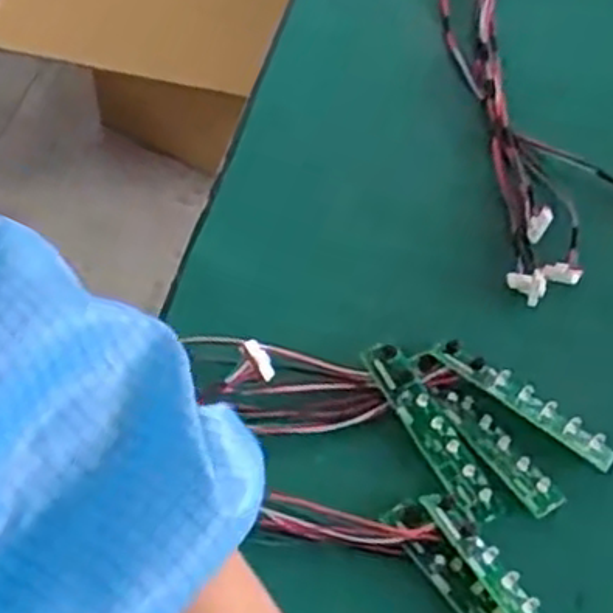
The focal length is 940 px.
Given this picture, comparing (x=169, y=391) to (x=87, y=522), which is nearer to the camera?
(x=87, y=522)

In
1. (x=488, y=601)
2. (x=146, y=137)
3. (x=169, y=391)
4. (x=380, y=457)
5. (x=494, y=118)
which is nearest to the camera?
(x=169, y=391)

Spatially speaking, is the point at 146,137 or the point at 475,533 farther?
the point at 146,137

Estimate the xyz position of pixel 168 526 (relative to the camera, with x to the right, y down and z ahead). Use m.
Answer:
(-0.036, 0.058, 0.249)

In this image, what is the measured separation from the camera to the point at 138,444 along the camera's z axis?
26.0cm

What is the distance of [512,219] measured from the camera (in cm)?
62.2

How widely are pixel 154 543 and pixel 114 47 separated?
4.078 ft

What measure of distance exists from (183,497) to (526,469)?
315mm

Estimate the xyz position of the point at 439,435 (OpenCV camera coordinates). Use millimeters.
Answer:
(75, 73, 530)

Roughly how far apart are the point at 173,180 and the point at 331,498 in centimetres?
121.0

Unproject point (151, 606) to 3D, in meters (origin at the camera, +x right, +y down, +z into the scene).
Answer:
(-0.040, 0.077, 0.241)

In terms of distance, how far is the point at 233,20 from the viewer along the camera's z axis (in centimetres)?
126.1

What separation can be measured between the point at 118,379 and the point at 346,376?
29.2 centimetres

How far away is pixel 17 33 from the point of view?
144.6 cm

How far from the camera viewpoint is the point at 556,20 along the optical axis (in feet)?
2.976

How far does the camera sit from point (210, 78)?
1339mm

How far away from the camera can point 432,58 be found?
0.729 metres

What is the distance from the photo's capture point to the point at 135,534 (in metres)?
0.248

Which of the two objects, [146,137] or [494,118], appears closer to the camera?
[494,118]

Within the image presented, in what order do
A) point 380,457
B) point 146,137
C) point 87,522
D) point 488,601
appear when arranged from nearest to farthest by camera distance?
point 87,522 → point 488,601 → point 380,457 → point 146,137

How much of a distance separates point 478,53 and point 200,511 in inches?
21.69

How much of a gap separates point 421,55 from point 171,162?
95.7 cm

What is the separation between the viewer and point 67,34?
1409 millimetres
